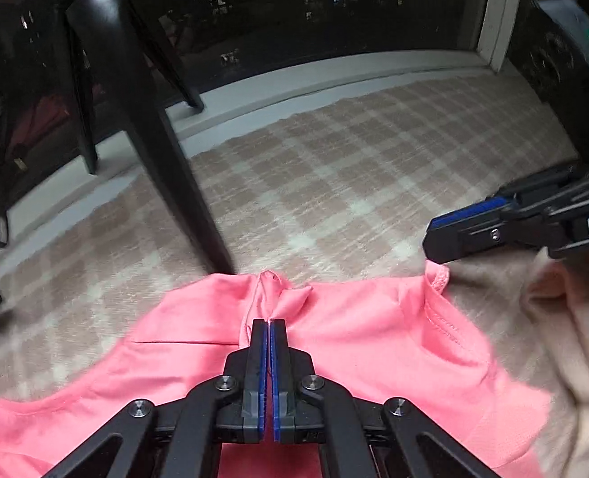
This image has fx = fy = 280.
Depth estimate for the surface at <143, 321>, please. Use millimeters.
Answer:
Approximately 130 mm.
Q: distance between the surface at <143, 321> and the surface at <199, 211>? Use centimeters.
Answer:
Approximately 6.9 cm.
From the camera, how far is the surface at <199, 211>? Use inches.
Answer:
Approximately 5.0 in.
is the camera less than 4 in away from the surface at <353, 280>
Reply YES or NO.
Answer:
NO.
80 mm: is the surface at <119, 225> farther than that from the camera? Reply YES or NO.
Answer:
YES.
